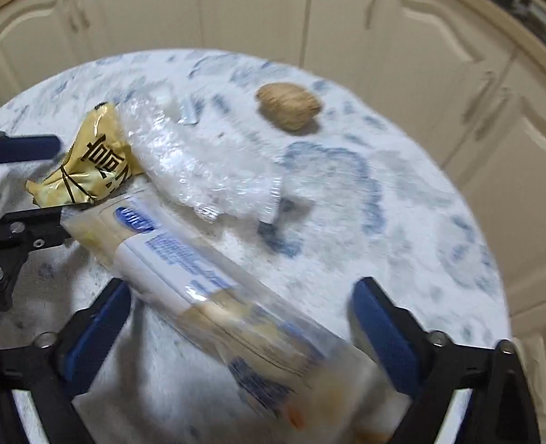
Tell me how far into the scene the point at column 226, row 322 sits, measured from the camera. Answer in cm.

8 centimetres

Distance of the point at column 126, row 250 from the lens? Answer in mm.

93 millimetres

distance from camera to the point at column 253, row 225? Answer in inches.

6 inches

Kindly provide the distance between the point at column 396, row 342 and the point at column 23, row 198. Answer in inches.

9 inches

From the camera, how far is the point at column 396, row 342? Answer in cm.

8 centimetres

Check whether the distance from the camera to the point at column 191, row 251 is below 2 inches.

no

